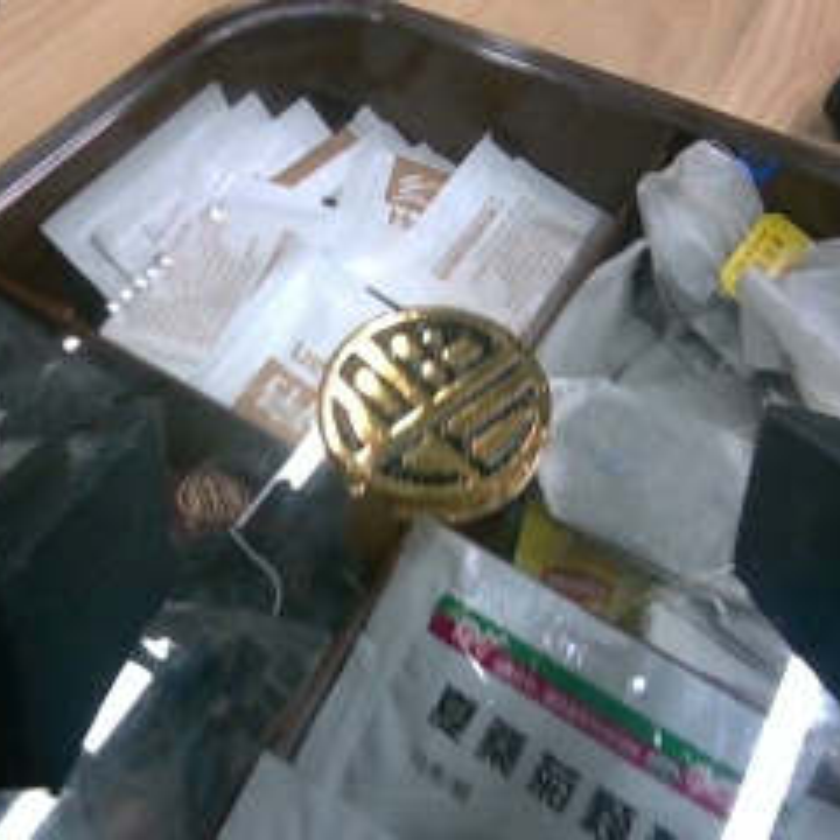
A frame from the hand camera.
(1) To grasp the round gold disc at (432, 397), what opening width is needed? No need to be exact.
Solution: approx. 0.03 m
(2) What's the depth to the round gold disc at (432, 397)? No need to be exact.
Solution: approx. 0.11 m
